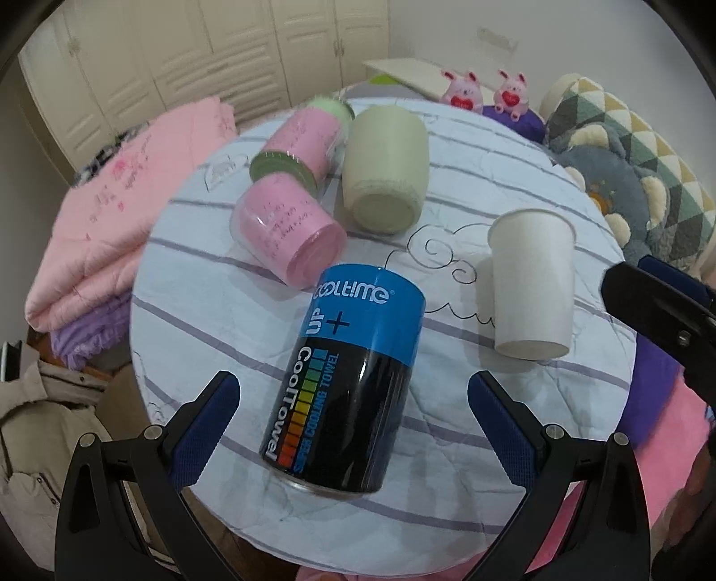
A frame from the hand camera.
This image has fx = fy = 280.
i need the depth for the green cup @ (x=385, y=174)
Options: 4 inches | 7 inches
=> 7 inches
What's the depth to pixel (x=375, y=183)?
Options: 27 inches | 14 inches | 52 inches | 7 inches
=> 7 inches
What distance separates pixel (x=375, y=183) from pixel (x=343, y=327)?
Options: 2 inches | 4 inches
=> 4 inches
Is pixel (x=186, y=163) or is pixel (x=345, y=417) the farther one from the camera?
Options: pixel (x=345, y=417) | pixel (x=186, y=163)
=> pixel (x=186, y=163)
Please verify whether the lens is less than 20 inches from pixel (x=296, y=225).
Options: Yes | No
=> Yes
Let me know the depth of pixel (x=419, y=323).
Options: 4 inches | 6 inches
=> 6 inches
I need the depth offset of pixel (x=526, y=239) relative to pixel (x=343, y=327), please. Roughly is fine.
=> 1 inch.
